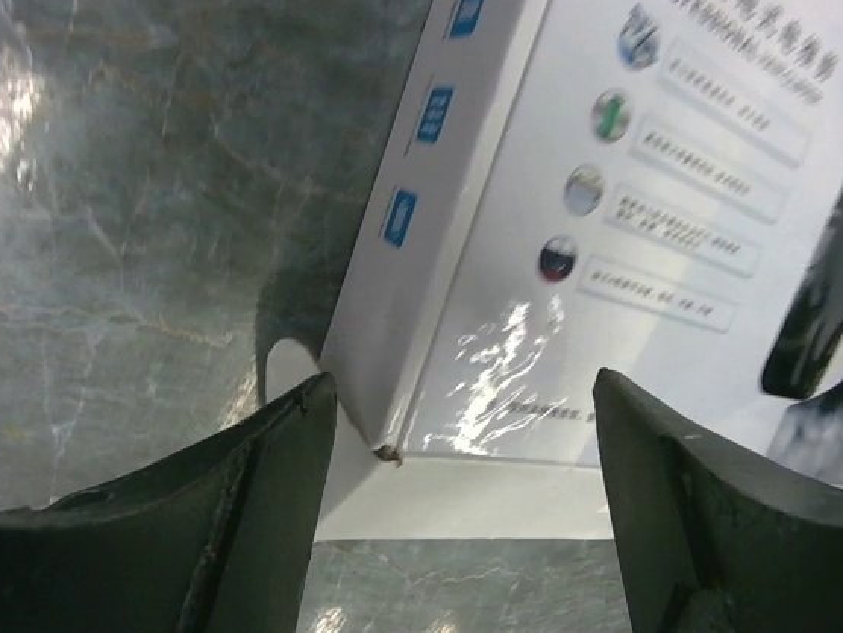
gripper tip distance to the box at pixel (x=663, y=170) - 0.086m.
